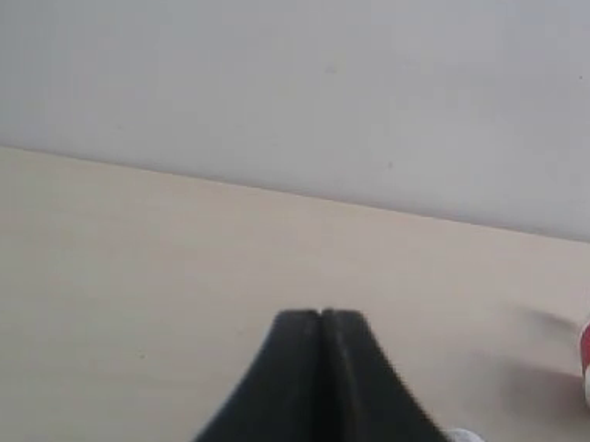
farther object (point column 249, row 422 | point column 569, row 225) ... point column 569, row 225
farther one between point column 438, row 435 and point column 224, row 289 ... point column 224, row 289
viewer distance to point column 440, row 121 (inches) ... 28
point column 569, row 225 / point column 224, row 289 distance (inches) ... 16
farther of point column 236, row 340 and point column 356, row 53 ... point column 356, row 53
